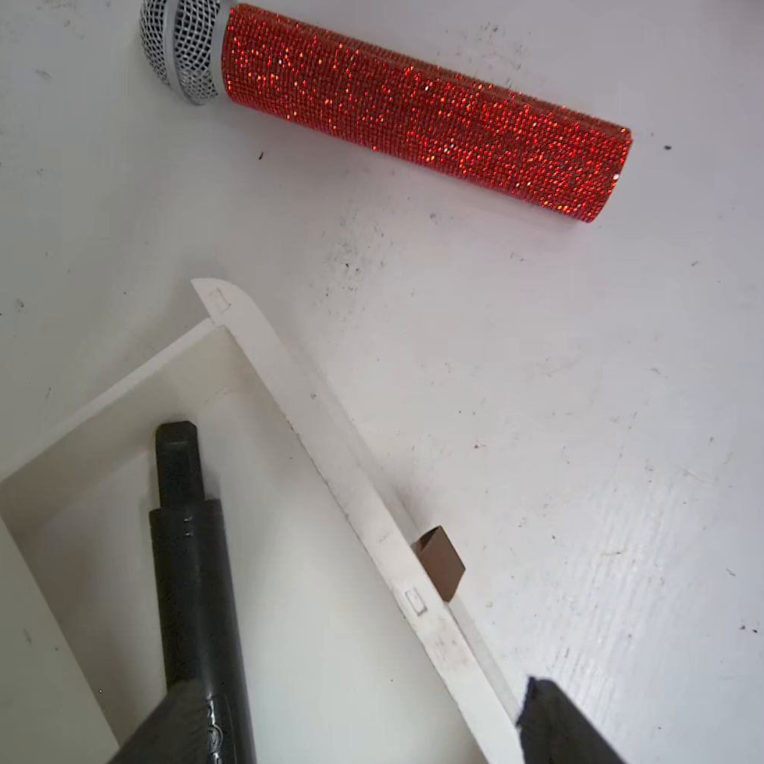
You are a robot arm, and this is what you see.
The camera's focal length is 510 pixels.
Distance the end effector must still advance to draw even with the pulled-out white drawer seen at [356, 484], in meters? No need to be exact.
about 0.09m
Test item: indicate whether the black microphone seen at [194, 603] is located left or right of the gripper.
left
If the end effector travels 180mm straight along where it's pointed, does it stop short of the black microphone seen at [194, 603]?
no
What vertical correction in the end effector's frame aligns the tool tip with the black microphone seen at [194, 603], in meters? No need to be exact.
0.08m down
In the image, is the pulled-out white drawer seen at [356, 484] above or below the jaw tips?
above
